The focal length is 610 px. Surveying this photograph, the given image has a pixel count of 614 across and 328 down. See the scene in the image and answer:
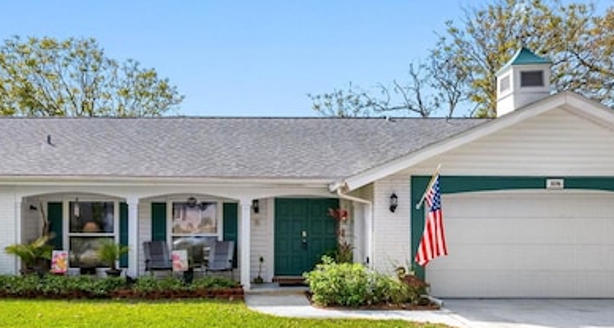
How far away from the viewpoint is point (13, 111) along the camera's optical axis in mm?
31492

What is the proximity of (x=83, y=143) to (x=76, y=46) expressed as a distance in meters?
20.3

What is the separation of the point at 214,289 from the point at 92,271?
3597mm

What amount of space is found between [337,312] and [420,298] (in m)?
1.62

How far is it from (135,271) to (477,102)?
19.6 metres

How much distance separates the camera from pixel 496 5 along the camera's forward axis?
27104 millimetres

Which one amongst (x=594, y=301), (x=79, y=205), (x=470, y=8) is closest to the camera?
(x=594, y=301)

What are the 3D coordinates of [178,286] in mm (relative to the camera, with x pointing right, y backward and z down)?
(-2408, -11350, 2275)

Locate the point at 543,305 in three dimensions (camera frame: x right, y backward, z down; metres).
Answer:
(4.19, -10.74, 2.49)

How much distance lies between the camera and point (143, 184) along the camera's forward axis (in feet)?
39.5

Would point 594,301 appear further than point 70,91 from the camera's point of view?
No

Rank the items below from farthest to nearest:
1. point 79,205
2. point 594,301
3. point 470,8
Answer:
point 470,8
point 79,205
point 594,301

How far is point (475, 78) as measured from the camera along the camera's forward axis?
27751mm

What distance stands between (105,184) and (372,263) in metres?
5.49

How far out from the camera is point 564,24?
25574 mm

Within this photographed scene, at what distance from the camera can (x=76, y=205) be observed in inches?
527

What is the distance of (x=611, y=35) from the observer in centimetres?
667

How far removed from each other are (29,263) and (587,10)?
77.9 feet

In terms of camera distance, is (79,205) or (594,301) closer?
(594,301)

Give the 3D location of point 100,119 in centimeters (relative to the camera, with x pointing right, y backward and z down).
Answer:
(-544, -1599, -117)

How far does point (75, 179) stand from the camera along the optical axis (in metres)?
11.9

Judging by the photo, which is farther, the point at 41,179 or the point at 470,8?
the point at 470,8

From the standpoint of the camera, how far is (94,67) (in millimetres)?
32528
